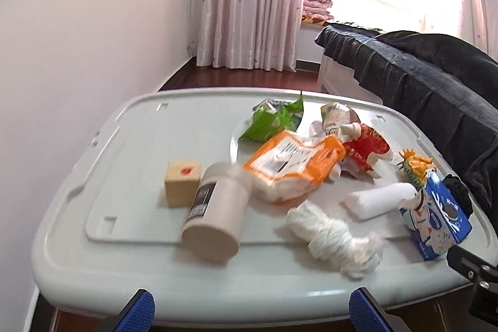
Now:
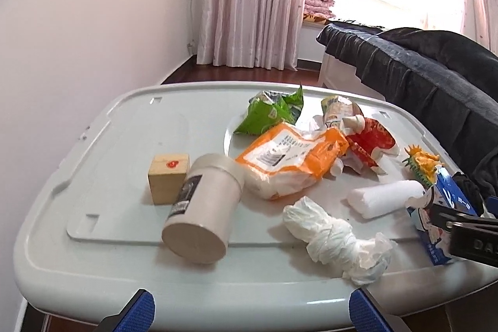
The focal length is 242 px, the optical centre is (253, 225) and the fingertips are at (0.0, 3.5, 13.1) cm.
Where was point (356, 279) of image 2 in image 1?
[352, 273]
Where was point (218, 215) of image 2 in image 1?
[232, 218]
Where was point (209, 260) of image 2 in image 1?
[223, 258]
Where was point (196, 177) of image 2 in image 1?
[211, 185]
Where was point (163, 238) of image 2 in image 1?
[182, 238]
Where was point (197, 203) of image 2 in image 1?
[213, 208]
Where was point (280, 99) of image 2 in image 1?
[282, 108]
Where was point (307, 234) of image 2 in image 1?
[308, 234]
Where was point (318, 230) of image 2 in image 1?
[318, 230]
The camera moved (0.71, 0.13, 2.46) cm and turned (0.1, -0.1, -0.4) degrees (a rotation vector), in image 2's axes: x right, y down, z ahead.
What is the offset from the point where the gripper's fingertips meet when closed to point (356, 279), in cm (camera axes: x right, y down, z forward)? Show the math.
Match in image 1: (352, 273)
Lens distortion: small
With the camera's turn undone = (352, 273) rotated by (-0.1, 0.1, 0.4) degrees = (352, 274)
Parallax in y = 274 - 279 = -5 px, too small to triangulate
Estimated depth: about 16.6 cm
Right of the camera: about 7.7 cm
Down from the camera: about 4.0 cm
From the fingertips = (right, down, depth) - fingertips = (7.7, 4.0, 16.6) - (0.0, 3.5, 13.1) = (7.7, 0.5, 3.5) cm
Between the fingers? no
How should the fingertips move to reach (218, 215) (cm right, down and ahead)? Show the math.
Match in image 1: (232, 218)
Lens distortion: small
With the camera's turn undone = (232, 218) rotated by (-0.1, 0.1, 0.4) degrees = (232, 218)
Parallax in x = 232 - 218 = 14 px
Pixels from centre = 232 - 253 = -21 px
Depth = (focal length * move right - pixels from centre * move ahead) / parallax = (242 * 0.71 - (-21) * 2.46) / 14 = (171.82 - (-51.66)) / 14 = 223.48 / 14 = 16.0 cm
Right of the camera = (x - centre x) * depth / focal length = (218 - 253) * 16.0 / 242 = -2.3 cm
Down from the camera = (y - centre y) * depth / focal length = (215 - 225) * 16.0 / 242 = -0.7 cm
From the fingertips = (right, down, depth) - fingertips = (-2.3, -0.7, 16.0) - (0.0, 3.5, 13.1) = (-2.3, -4.2, 2.9) cm
Between the fingers? no
